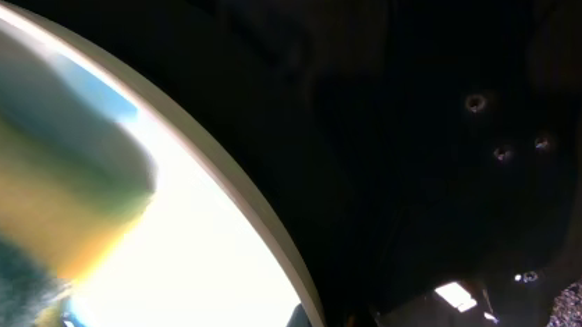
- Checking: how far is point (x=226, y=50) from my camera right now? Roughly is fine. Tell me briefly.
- 0.09 metres.
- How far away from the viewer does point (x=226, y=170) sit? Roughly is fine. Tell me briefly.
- The depth is 0.09 metres.
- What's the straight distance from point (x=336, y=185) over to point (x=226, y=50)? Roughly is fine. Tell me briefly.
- It's about 0.03 metres.
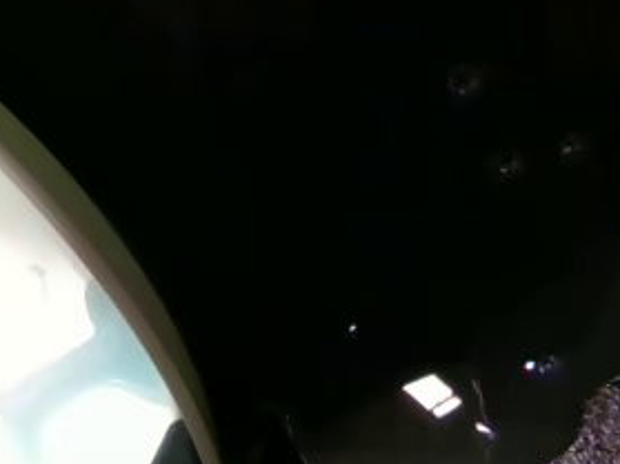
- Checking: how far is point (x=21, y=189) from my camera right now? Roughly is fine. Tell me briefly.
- 0.09 metres.
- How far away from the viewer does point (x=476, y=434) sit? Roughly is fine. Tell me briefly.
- The depth is 0.10 metres.
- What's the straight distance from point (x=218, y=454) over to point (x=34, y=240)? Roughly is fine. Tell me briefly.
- It's about 0.04 metres.
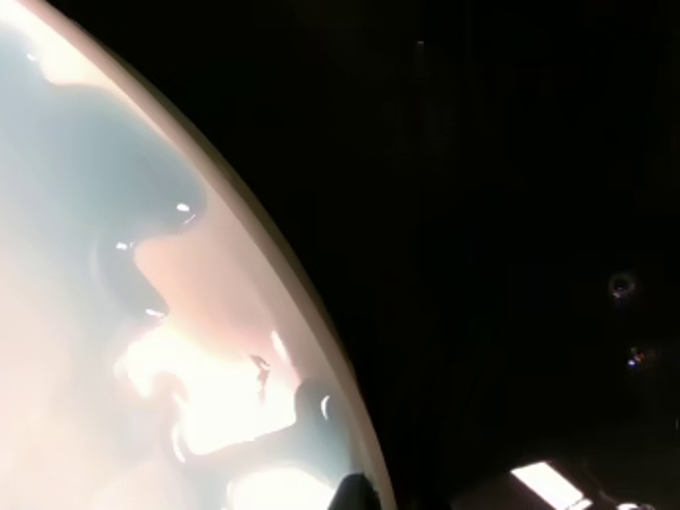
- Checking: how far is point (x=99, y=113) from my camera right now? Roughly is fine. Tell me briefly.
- 0.09 metres.
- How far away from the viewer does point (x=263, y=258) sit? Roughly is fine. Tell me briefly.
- The depth is 0.09 metres.
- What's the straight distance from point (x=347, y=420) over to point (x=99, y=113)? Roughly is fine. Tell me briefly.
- It's about 0.06 metres.
